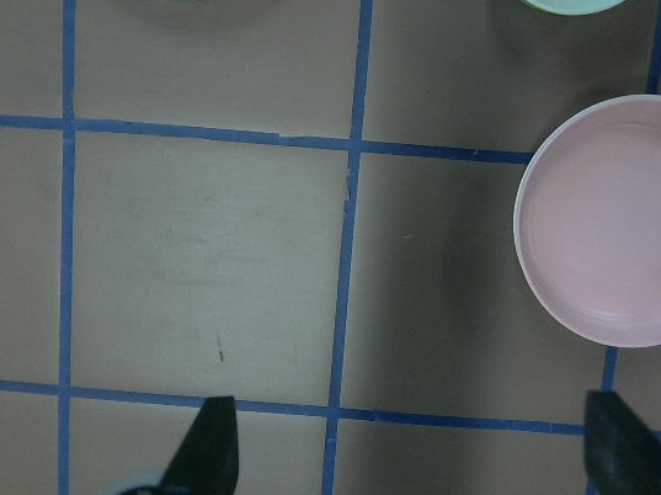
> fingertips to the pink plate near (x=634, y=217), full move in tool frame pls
I can touch the pink plate with my fingertips by moving 21.7 cm to the right, 0.7 cm up and 33.1 cm forward.
